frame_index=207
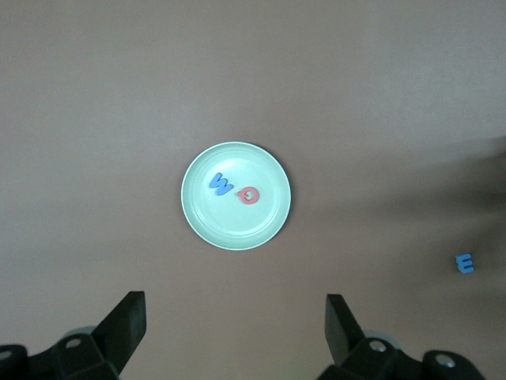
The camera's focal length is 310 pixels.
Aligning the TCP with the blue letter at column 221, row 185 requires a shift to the left.
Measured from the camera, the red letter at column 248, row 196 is 574 millimetres away.
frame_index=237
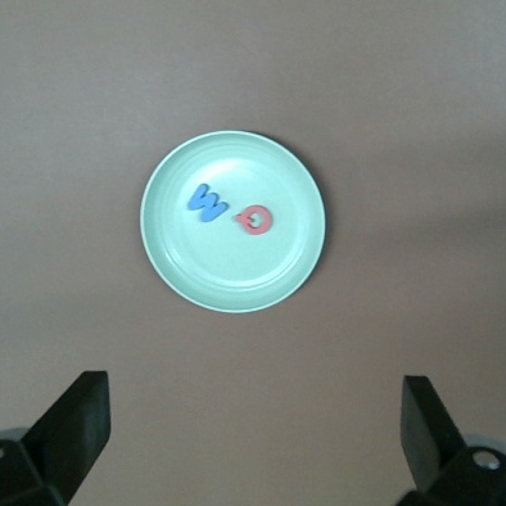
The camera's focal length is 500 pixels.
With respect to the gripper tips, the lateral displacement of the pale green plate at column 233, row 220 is 51 millimetres left.
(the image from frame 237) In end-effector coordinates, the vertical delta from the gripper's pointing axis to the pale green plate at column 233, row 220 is 19 millimetres up.
